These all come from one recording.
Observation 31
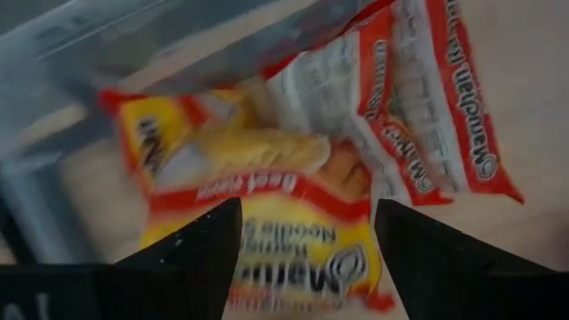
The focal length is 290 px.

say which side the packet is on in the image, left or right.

right

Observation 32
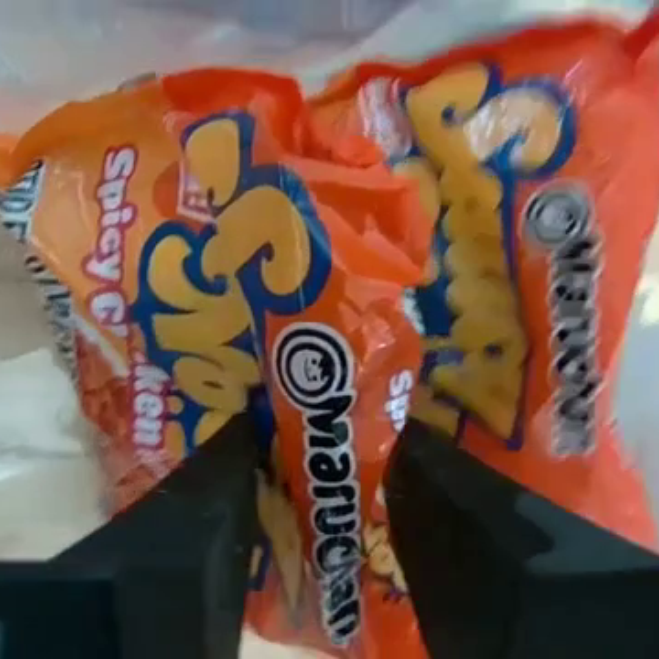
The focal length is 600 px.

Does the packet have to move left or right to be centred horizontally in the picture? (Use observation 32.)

right

